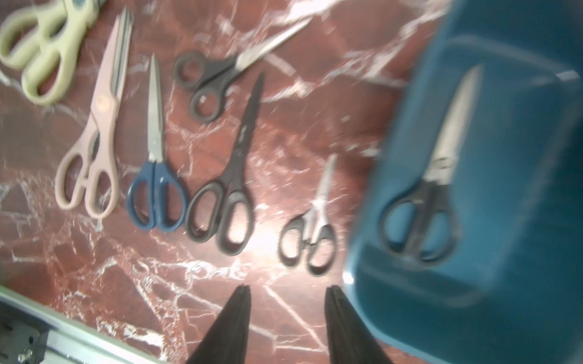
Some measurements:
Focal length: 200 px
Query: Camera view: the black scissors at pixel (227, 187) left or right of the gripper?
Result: Left
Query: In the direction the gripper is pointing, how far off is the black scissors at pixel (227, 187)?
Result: 12.6 cm
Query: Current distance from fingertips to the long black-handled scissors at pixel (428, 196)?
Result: 16.1 cm
